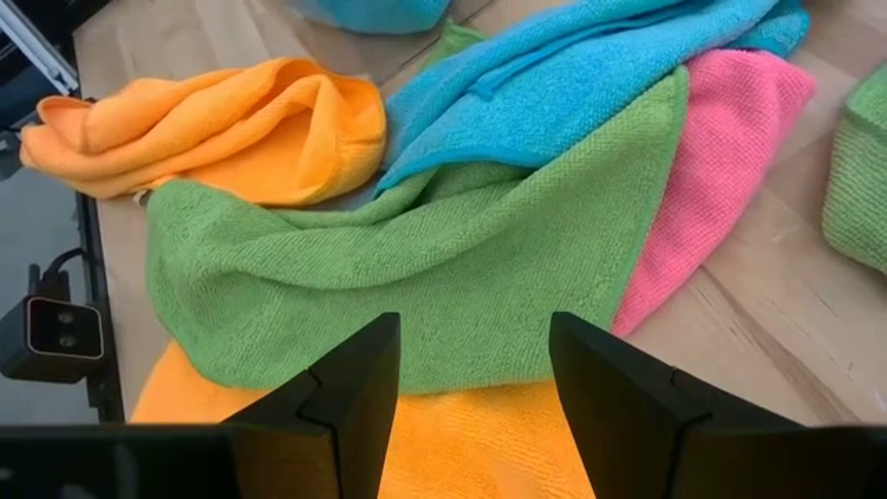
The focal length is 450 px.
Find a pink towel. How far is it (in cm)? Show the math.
Position in the image: (753, 92)
Edge pixels: (625, 292), (766, 52)
Apparent size = sqrt((766 - 625)^2 + (292 - 52)^2) = 278 px
Physical size ≈ 11.9 cm
Depth = focal length * physical size / apparent size = 450 * 11.9 / 278 = 19.3 cm
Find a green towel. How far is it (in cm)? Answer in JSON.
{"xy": [854, 214], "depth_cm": 17.6}
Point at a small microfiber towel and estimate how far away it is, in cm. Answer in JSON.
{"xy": [485, 248], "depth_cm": 21.3}
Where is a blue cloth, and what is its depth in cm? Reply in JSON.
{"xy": [513, 99], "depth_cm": 20.9}
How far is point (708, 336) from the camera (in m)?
0.19
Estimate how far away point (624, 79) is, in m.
0.19
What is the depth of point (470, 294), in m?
0.22
